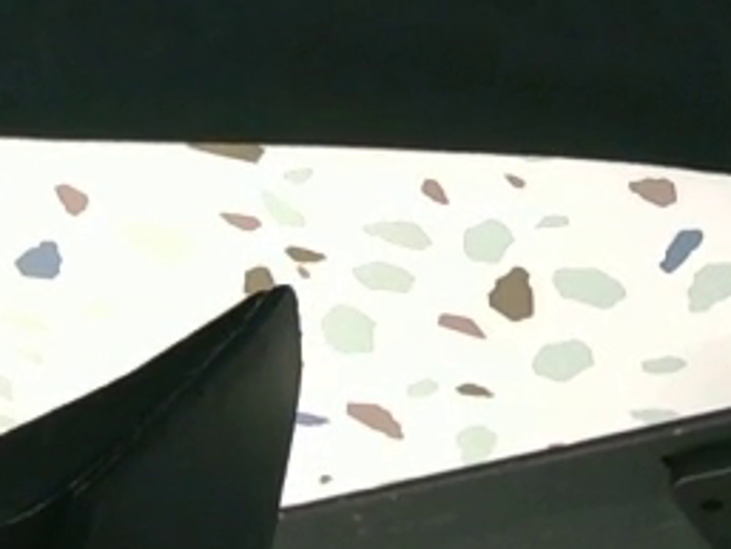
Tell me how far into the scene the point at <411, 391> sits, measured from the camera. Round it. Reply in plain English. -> In camera coordinates, the point at <411, 391> has a depth of 33 cm.
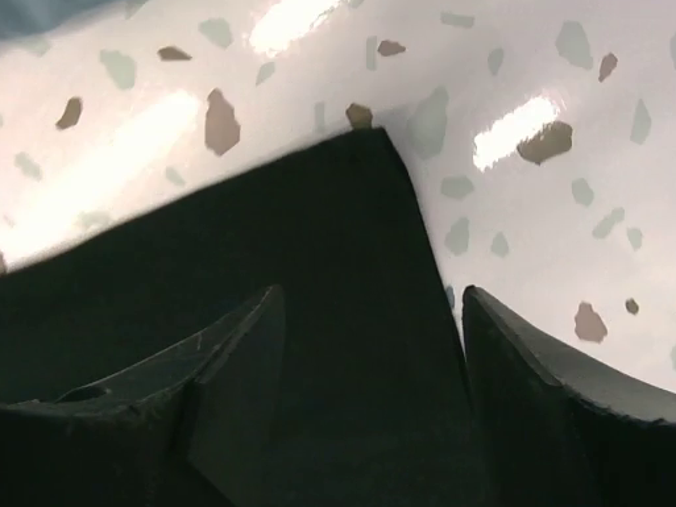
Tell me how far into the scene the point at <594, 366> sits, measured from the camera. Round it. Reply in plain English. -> In camera coordinates, the point at <594, 366> has a depth of 9 cm.
